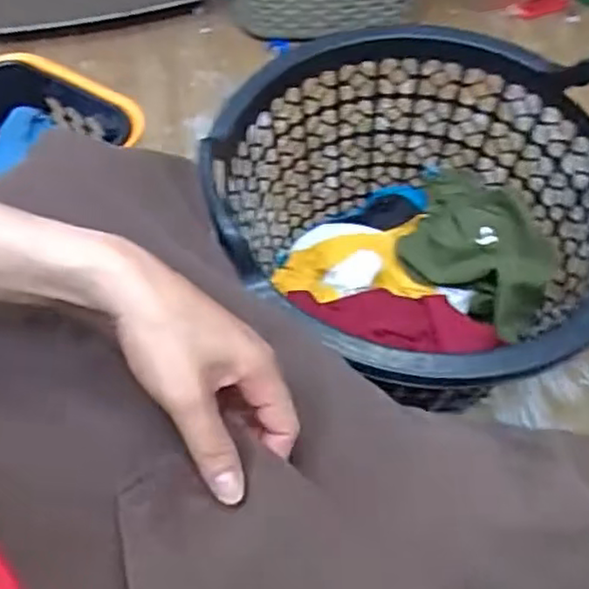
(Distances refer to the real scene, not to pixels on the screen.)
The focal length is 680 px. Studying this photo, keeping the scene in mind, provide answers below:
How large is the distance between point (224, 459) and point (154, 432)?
0.167 feet

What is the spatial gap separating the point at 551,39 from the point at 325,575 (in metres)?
1.29

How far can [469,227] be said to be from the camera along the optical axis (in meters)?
0.90

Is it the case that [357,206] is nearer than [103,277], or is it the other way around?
[103,277]

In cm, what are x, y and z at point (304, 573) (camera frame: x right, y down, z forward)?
(0.4, 13.6, 34.7)

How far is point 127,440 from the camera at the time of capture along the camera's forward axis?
15.06 inches

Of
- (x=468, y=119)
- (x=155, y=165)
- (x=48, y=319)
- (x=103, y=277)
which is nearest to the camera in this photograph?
(x=103, y=277)

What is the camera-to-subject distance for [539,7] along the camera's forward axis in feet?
4.25

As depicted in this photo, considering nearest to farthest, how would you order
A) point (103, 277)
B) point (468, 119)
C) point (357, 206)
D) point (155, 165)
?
point (103, 277)
point (155, 165)
point (468, 119)
point (357, 206)

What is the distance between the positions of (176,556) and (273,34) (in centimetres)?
111.8

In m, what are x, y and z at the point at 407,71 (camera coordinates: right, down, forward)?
(0.143, -0.286, 0.846)

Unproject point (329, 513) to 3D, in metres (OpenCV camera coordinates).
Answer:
(0.017, 0.111, 0.359)

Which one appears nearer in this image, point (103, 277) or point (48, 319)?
point (103, 277)

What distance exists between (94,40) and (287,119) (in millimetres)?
654

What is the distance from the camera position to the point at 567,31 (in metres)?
1.35

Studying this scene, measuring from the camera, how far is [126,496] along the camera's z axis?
36.9cm

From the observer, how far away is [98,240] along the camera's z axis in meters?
0.35

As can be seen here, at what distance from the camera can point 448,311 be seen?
0.77 meters

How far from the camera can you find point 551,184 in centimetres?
84.3

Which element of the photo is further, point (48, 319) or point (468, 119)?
point (468, 119)

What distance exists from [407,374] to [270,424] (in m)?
0.25

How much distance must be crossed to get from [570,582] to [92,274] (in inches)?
12.05

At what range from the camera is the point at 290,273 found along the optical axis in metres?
0.95
